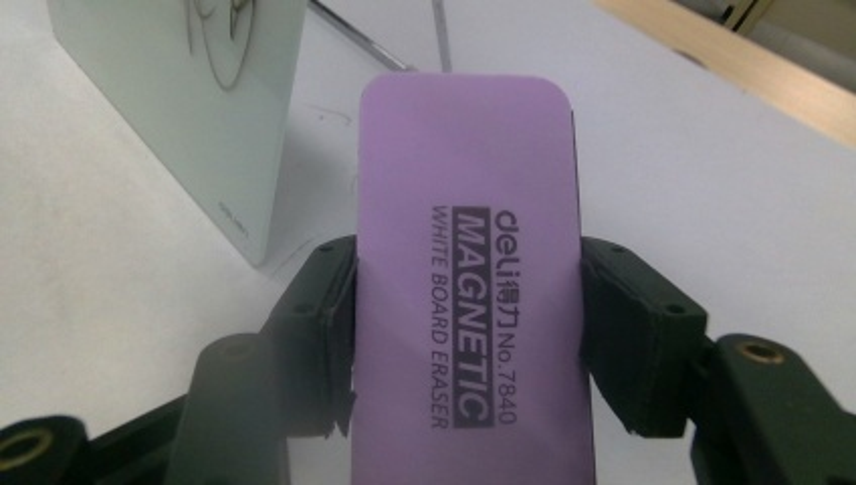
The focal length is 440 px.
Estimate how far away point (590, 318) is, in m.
0.081
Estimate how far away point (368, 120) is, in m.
0.088
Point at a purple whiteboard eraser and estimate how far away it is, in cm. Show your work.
Position in the image: (473, 407)
Opposite edges: (358, 279), (580, 279)
Size in the image = 580 - 358 = 222 px
True size ≈ 4.2 cm
Distance from the camera = focal length · true size / size in the image = 440 · 4.2 / 222 = 8.3 cm
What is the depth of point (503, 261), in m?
0.083
